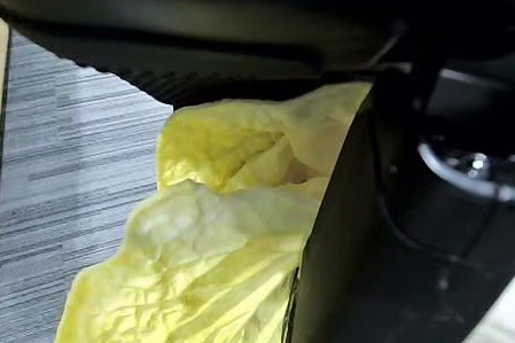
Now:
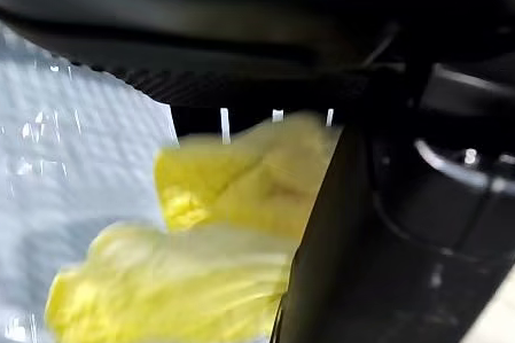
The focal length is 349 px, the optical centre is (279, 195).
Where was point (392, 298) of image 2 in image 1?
on the gripper
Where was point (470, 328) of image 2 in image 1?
on the gripper
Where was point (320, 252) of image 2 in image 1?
on the gripper
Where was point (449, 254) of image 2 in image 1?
on the gripper
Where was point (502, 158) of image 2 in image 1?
on the gripper
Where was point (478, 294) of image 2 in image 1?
on the gripper
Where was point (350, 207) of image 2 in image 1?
on the gripper
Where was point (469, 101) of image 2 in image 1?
on the gripper
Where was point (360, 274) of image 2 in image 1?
on the gripper
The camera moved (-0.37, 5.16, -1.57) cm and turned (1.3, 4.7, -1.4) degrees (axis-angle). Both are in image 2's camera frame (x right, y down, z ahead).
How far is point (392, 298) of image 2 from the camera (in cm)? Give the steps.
Match in image 1: it moves with the camera, so can't triangulate
Depth ≈ 6.2 cm
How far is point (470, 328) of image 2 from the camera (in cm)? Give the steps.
Match in image 1: it moves with the camera, so can't triangulate
Depth ≈ 6.4 cm
